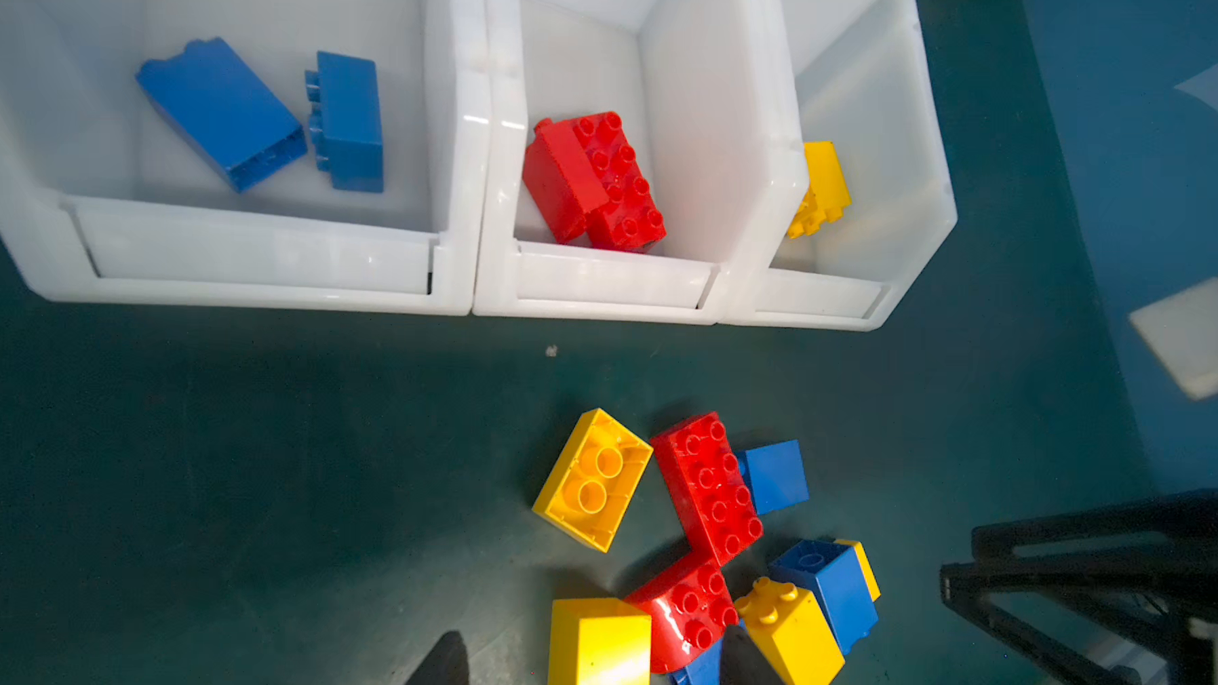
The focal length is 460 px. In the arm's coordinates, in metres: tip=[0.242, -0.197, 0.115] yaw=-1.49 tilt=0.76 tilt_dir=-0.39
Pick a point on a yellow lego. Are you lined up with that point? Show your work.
Yellow lego: at (583, 501)
Going straight down, the gripper lands at: (485, 551)
Offset right in the image ≈ 0.036 m
Offset up in the image ≈ 0.019 m
Image right, in the arm's axes = (cos(yaw), sin(yaw)) = (cos(-1.49), sin(-1.49)) = (0.081, -0.997)
Image up, in the arm's axes = (-sin(yaw), cos(yaw)) = (0.997, 0.081)
Move = offset right * image right + offset up * image up = 0.036 * (0.081, -0.997) + 0.019 * (0.997, 0.081) = (0.022, -0.034) m
Goal = tip + move = (0.242, -0.197) + (0.022, -0.034) = (0.264, -0.231) m
Distance to move = sqrt(0.022^2 + (-0.034)^2) = 0.040 m
Lined up (within 0.02 m)? 0.040 >= 0.02, so no
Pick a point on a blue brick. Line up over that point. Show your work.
Blue brick: at (213, 100)
Going straight down, the gripper lands at: (485, 551)
Offset right in the image ≈ -0.105 m
Offset up in the image ≈ 0.151 m
Image right, in the arm's axes = (cos(yaw), sin(yaw)) = (cos(-1.49), sin(-1.49)) = (0.081, -0.997)
Image up, in the arm's axes = (-sin(yaw), cos(yaw)) = (0.997, 0.081)
Move = offset right * image right + offset up * image up = -0.105 * (0.081, -0.997) + 0.151 * (0.997, 0.081) = (0.142, 0.117) m
Goal = tip + move = (0.242, -0.197) + (0.142, 0.117) = (0.384, -0.080) m
Distance to move = sqrt(0.142^2 + 0.117^2) = 0.184 m
Already lined up (within 0.02 m)? 0.184 >= 0.02, so no
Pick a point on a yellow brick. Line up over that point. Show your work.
Yellow brick: at (782, 617)
Going straight down, the gripper lands at: (485, 551)
Offset right in the image ≈ 0.134 m
Offset up in the image ≈ -0.033 m
Image right, in the arm's axes = (cos(yaw), sin(yaw)) = (cos(-1.49), sin(-1.49)) = (0.081, -0.997)
Image up, in the arm's axes = (-sin(yaw), cos(yaw)) = (0.997, 0.081)
Move = offset right * image right + offset up * image up = 0.134 * (0.081, -0.997) + (-0.033) * (0.997, 0.081) = (-0.022, -0.136) m
Goal = tip + move = (0.242, -0.197) + (-0.022, -0.136) = (0.220, -0.333) m
Distance to move = sqrt((-0.022)^2 + (-0.136)^2) = 0.138 m
Already lined up (within 0.02 m)? 0.138 >= 0.02, so no
